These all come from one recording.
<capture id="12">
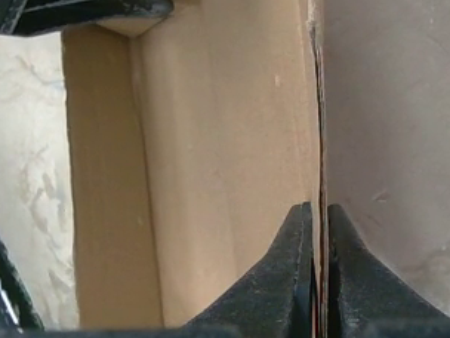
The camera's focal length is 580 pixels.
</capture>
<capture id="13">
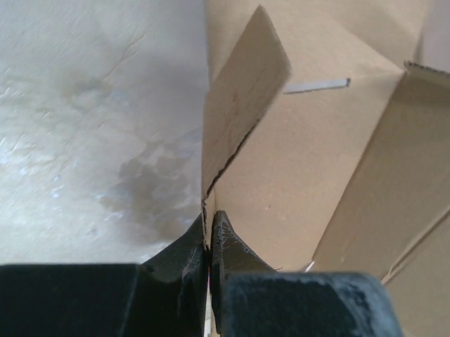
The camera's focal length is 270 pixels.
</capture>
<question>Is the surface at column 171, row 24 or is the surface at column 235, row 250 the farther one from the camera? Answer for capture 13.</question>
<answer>The surface at column 171, row 24.</answer>
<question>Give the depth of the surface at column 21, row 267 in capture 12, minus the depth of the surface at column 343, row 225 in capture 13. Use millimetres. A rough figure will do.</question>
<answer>175 millimetres.</answer>
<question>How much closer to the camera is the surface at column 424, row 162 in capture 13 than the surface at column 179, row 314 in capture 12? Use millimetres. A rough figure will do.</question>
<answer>94 millimetres.</answer>
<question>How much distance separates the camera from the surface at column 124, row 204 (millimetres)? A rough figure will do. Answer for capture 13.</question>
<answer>Roughly 230 millimetres.</answer>
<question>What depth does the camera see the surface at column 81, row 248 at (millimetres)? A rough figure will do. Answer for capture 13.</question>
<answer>Roughly 215 millimetres.</answer>
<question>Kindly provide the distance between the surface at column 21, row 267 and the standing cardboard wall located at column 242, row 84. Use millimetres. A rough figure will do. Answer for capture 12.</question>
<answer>Roughly 229 millimetres.</answer>
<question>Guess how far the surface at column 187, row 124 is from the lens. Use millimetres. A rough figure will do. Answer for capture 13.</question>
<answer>Roughly 249 millimetres.</answer>
